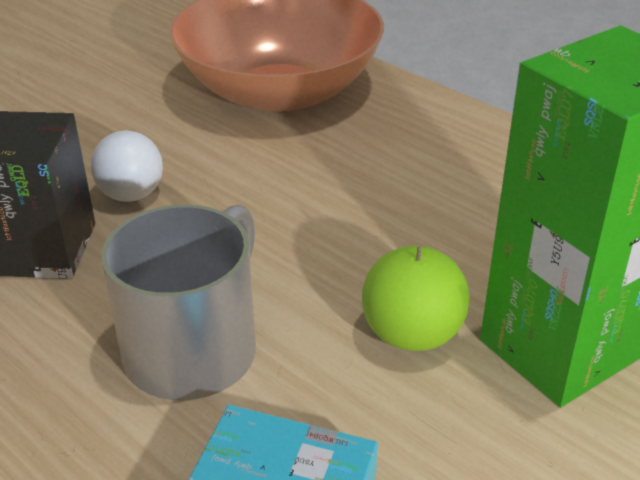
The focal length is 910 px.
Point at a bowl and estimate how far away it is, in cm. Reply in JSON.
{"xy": [277, 48], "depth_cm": 86.7}
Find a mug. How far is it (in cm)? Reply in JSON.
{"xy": [189, 324], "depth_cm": 50.0}
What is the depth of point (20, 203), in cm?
58.4
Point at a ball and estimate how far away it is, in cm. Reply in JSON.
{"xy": [126, 166], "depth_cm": 65.7}
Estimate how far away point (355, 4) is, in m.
0.837
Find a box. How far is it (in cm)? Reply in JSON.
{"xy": [570, 219], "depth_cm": 46.4}
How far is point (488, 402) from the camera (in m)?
0.533
